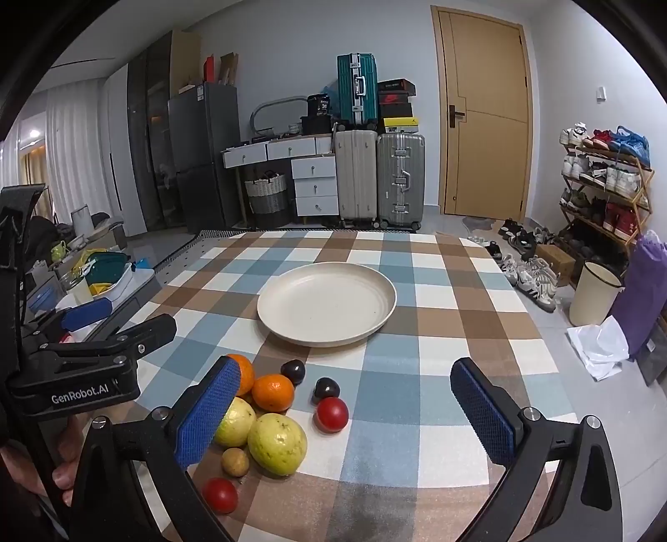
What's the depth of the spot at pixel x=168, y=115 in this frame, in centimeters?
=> 153.9 centimeters
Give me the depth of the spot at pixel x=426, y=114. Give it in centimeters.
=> 177.7 centimeters
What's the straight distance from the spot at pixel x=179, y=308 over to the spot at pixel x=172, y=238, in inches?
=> 97.8 inches
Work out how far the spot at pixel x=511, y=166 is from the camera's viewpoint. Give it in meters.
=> 1.843 meters
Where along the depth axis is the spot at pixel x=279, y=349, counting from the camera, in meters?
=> 0.307 meters
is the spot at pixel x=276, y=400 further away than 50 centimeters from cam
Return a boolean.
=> false
